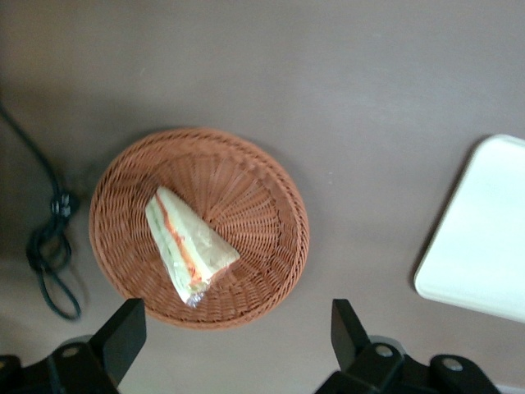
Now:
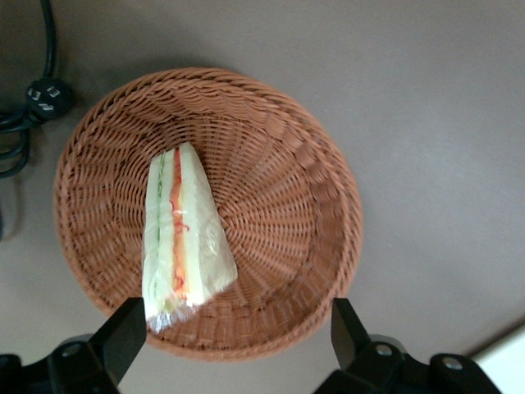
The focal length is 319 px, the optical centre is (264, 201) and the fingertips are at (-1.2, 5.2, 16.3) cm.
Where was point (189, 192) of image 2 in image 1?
[174, 216]
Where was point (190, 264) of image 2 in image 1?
[194, 257]
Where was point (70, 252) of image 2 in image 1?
[126, 293]
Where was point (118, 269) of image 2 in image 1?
[163, 291]
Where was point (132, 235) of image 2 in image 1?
[160, 265]
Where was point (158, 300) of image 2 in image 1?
[185, 287]
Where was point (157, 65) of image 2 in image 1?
[118, 148]
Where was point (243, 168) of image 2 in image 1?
[203, 183]
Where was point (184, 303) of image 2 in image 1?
[200, 281]
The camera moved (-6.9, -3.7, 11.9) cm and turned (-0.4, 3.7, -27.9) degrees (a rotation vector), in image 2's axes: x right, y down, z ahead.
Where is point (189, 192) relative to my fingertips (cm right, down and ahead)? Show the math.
Same point in image 1: (174, 216)
Lens distortion: small
With the camera's turn undone = (174, 216) rotated by (0.4, -3.7, 27.9) degrees = (156, 164)
Disparity in x = 156 - 189 = -33 px
Pixels from centre = 156 - 264 = -108 px
Depth = (focal length * move right - pixels from centre * move ahead) / disparity = (319 * (-6.9) - (-108) * 11.9) / (-33) = (-2201.1 - (-1285.2)) / (-33) = -915.9 / (-33) = 27.8 cm
Right of the camera = (x - centre x) * depth / focal length = (189 - 264) * 27.8 / 319 = -6.5 cm
Down from the camera = (y - centre y) * depth / focal length = (192 - 201) * 27.8 / 319 = -0.8 cm
From the fingertips = (right, down, depth) - fingertips = (-6.5, -0.8, 27.8) - (-1.2, 5.2, 16.3) = (-5.3, -6.0, 11.5) cm
If I closed now, would that point be between the fingertips? no
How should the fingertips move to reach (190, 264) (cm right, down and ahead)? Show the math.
Same point in image 1: (194, 257)
Lens distortion: small
With the camera's turn undone = (194, 257) rotated by (0.4, -3.7, 27.9) degrees = (155, 211)
Disparity in y = 211 - 264 = -53 px
Pixels from centre = 211 - 201 = 10 px
Depth = (focal length * move down - pixels from centre * move ahead) / disparity = (319 * (-3.7) - 10 * 11.9) / (-53) = (-1180.3 - 119) / (-53) = -1299.3 / (-53) = 24.5 cm
Right of the camera = (x - centre x) * depth / focal length = (190 - 264) * 24.5 / 319 = -5.7 cm
Down from the camera = (y - centre y) * depth / focal length = (264 - 201) * 24.5 / 319 = 4.8 cm
From the fingertips = (right, down, depth) - fingertips = (-5.7, 4.8, 24.5) - (-1.2, 5.2, 16.3) = (-4.5, -0.4, 8.2) cm
If I closed now, would that point be between the fingertips? no
